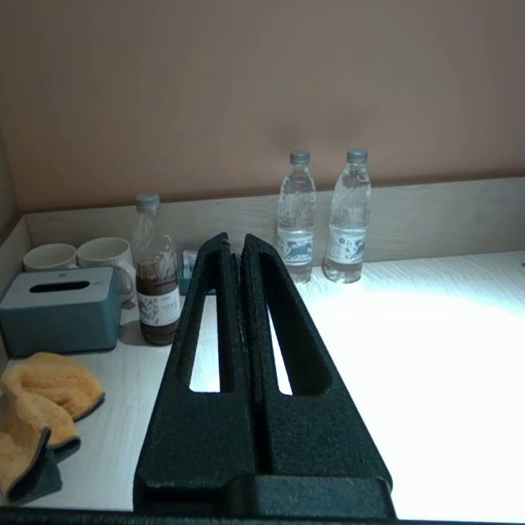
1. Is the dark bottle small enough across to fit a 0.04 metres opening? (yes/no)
No.
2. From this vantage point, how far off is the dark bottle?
About 0.659 metres.
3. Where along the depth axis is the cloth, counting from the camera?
About 0.519 metres.
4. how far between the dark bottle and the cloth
About 0.238 metres.
